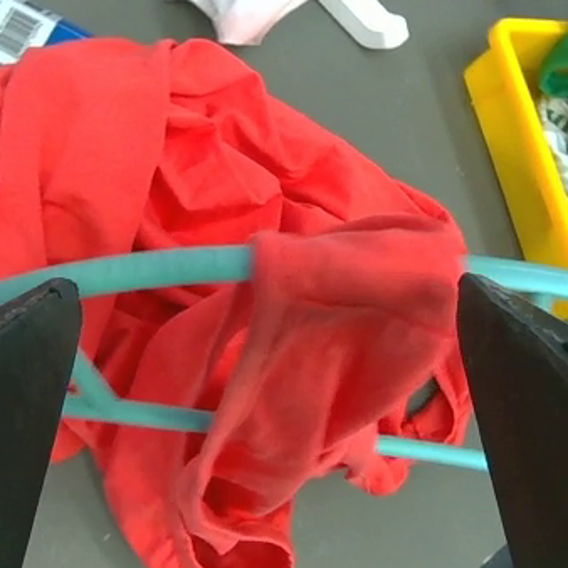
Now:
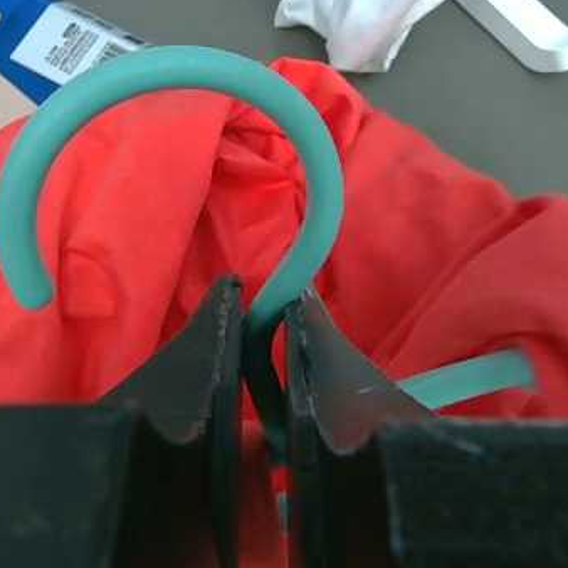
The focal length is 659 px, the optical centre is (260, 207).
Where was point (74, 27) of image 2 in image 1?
out of view
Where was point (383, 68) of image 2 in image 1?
[258, 41]
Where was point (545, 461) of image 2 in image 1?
on the gripper
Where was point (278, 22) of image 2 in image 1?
out of view
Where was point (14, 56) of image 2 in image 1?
out of view
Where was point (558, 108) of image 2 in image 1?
[383, 78]
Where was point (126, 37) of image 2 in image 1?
[26, 4]
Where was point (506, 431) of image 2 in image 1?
on the gripper
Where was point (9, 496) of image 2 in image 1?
on the gripper
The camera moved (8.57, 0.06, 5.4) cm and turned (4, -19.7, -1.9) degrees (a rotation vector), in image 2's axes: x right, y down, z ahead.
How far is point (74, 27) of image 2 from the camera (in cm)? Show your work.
Match in image 1: out of view, so can't triangulate
Estimated depth ≈ 38.5 cm
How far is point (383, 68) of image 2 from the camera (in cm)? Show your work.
Match in image 1: (258, 41)
Lens distortion: small
Corrected for the turn = (258, 41) rotated by (-4, 19.7, 1.9) degrees = (497, 85)
Parallax in x = 497 − 383 = 114 px
Pixels from centre = 497 − 260 = 237 px
Depth = (focal length × move right − pixels from centre × move ahead) / parallax = (659 × 8.57 − 237 × 5.4) / 114 = (5647.63 − 1279.8) / 114 = 4367.83 / 114 = 38.3 cm
